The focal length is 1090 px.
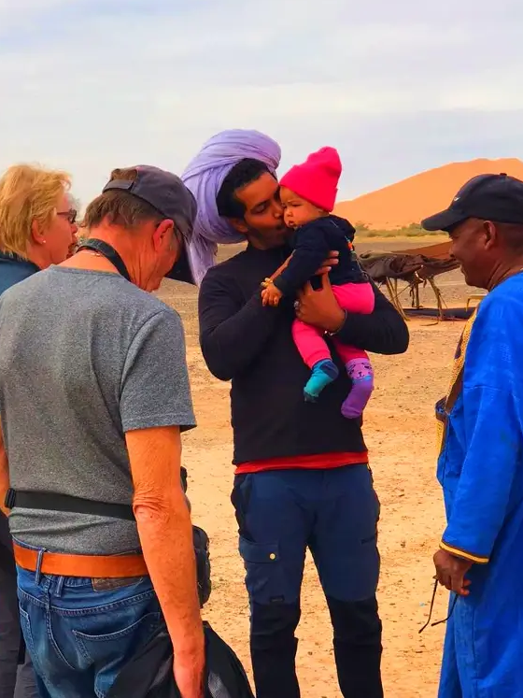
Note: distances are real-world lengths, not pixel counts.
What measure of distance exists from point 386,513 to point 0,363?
5.30 metres

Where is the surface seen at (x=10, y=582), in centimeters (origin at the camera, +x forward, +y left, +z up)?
(351, 82, -76)

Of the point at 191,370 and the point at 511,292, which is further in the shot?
the point at 191,370

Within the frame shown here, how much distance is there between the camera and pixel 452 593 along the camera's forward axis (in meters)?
3.11

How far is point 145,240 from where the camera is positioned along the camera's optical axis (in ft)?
8.22

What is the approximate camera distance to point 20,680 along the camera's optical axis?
3392 millimetres

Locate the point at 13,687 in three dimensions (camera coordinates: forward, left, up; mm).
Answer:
(3590, 831, -1132)

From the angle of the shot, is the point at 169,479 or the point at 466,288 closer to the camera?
the point at 169,479

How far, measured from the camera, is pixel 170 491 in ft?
7.70

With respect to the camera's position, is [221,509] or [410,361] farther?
[410,361]

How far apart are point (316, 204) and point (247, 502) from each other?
1.02 m

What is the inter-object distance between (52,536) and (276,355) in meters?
1.41

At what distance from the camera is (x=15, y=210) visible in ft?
11.0

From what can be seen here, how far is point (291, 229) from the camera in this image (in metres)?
3.76

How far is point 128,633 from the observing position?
2457 millimetres

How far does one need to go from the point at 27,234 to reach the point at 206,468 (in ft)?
18.6

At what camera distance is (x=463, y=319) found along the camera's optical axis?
70.1 feet

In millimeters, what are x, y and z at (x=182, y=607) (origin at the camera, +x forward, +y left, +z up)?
(2390, 175, -573)

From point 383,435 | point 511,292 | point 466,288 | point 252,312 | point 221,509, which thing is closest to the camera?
point 511,292

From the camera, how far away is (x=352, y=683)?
12.8ft

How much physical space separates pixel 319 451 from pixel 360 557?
41cm

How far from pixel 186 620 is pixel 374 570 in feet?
4.85

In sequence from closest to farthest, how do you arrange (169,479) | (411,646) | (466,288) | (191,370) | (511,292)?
(169,479), (511,292), (411,646), (191,370), (466,288)
